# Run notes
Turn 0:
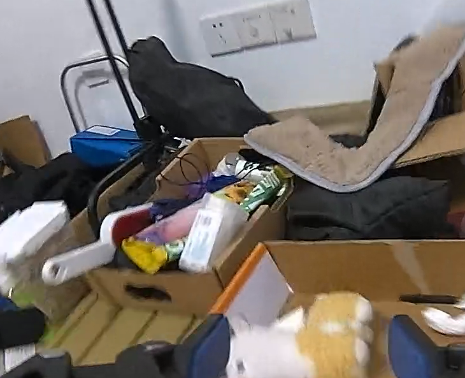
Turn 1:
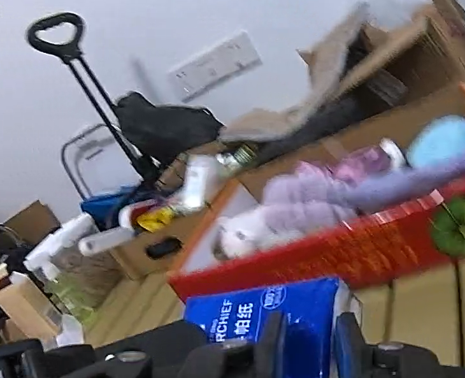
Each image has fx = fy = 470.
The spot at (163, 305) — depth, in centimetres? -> approximately 60.5 centimetres
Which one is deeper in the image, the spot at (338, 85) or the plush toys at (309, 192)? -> the spot at (338, 85)
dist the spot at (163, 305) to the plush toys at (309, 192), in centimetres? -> approximately 26.6 centimetres
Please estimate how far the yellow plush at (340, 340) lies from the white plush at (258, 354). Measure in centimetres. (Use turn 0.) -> approximately 6.6 centimetres
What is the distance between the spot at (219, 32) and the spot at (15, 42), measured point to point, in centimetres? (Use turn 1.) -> approximately 71.5 centimetres
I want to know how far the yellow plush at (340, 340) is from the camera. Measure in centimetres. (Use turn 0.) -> approximately 34.7 centimetres
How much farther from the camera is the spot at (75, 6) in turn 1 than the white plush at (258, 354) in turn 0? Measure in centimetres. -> 89.2 centimetres
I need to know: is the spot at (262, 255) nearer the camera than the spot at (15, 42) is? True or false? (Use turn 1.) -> true
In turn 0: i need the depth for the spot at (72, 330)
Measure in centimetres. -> approximately 57.3 centimetres
